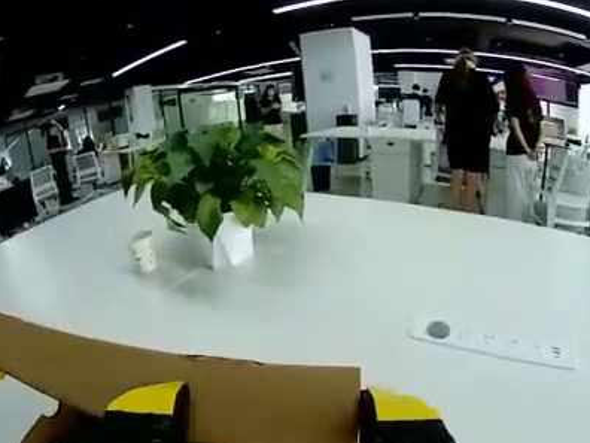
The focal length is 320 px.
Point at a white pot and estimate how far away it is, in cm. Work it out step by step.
Pixel: (231, 248)
Edges: (196, 251), (252, 232)
Size in the image = √((252 − 196)² + (251 − 232)²) = 59 px
Physical size ≈ 13.1 cm
Depth = focal length × physical size / size in the image = 320 × 13.1 / 59 = 71.1 cm
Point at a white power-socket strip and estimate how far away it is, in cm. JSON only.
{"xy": [443, 333], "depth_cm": 41.7}
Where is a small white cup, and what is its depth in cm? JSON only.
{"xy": [142, 245], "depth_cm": 66.2}
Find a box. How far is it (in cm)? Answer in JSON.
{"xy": [274, 415], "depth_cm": 9.8}
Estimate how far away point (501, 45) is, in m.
3.928
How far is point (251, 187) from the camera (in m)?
0.609
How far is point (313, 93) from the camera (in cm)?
515.5
